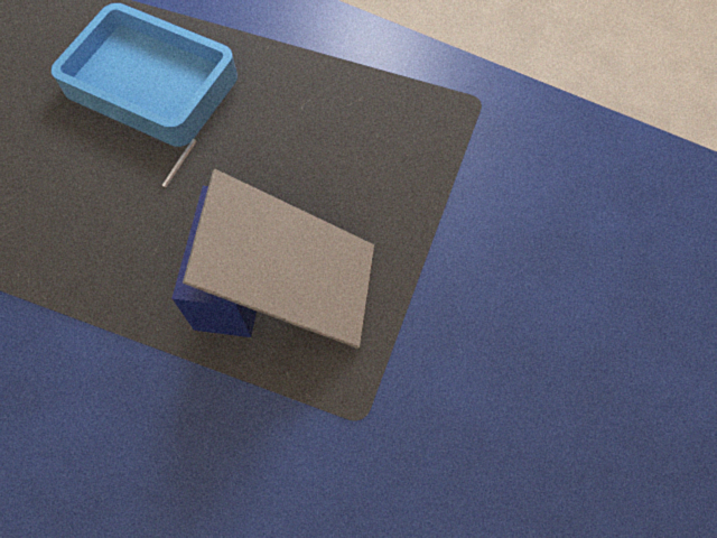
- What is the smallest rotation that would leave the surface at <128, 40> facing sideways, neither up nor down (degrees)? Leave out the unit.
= 90
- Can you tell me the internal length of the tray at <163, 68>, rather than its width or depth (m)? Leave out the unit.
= 0.110
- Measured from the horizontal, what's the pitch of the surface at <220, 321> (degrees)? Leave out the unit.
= 90
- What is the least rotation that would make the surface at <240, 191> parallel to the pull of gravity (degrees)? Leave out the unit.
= 52
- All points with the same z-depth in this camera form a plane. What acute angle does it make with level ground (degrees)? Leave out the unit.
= 25
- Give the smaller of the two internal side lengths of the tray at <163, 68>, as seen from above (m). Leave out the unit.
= 0.074
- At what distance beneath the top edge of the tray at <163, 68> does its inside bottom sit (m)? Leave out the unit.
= 0.018
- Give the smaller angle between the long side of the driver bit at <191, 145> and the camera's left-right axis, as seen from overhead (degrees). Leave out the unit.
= 66
